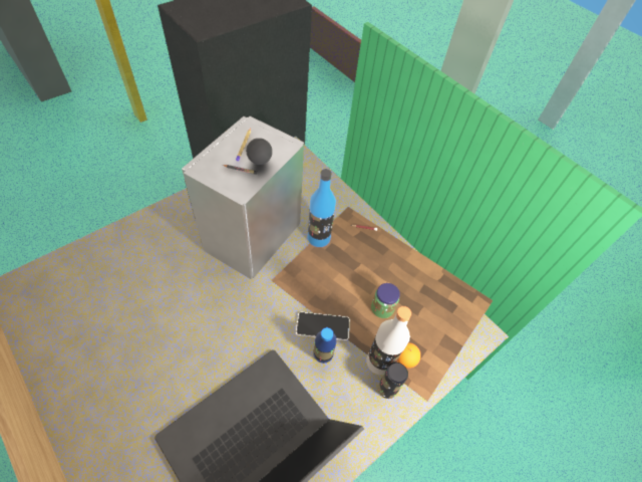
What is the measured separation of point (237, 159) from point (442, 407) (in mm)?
1588

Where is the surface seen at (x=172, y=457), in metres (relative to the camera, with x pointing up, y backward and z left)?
(-0.507, -1.028, 0.349)

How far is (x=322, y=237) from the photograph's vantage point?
4.508 ft

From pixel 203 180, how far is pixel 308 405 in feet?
2.053

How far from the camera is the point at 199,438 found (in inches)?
41.55

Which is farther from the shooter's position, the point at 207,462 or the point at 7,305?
the point at 7,305

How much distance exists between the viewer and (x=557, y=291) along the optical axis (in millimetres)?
1444

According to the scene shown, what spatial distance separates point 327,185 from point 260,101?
97.2 centimetres

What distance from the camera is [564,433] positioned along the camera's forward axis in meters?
2.045

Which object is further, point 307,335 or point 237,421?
point 307,335

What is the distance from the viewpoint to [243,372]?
3.790 feet

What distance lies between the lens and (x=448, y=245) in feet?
5.814

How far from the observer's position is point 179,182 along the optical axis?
277.8 cm

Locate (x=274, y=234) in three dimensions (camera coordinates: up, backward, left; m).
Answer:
(0.020, -1.312, 0.140)

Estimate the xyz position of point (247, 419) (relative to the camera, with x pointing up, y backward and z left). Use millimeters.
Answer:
(-442, -1088, 183)

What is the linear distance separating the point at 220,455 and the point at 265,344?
29.4 centimetres

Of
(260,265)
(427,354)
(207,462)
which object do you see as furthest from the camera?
(260,265)

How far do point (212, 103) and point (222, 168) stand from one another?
84.7 centimetres

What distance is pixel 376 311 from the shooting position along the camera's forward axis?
4.146ft

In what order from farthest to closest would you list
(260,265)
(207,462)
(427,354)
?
(260,265), (427,354), (207,462)

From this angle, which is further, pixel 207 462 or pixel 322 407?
pixel 322 407

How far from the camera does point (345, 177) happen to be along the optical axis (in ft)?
7.048

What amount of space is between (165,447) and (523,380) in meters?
1.798
